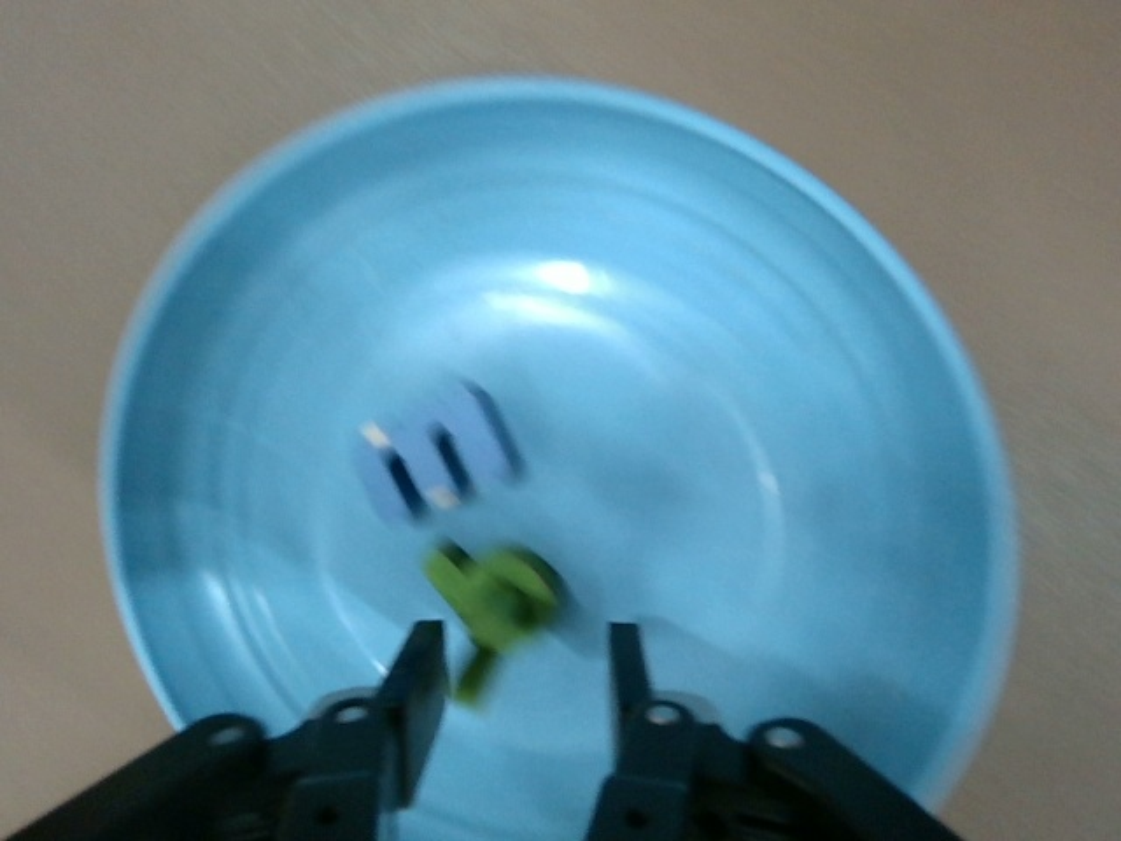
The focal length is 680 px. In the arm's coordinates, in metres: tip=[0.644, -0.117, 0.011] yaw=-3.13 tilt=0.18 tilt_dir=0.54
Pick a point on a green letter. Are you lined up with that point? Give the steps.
Green letter: at (500, 605)
Spot straight below the gripper: (529, 669)
Error right in the picture ≈ -0.006 m
Error up in the picture ≈ 0.019 m
Picture right, in the arm's axes = (cos(yaw), sin(yaw)) = (cos(-3.13), sin(-3.13)) = (-1.000, -0.012)
Picture up, in the arm's axes = (-sin(yaw), cos(yaw)) = (0.012, -1.000)
Move = error right × picture right + error up × picture up = -0.006 × (-1.000, -0.012) + 0.019 × (0.012, -1.000) = (0.006, -0.019) m
New position = tip + move = (0.644, -0.117) + (0.006, -0.019) = (0.650, -0.136) m
Length of the move = √(0.006² + (-0.019)²) = 0.01992 m
Lined up (within 0.02 m)? 0.01992 < 0.02, so yes
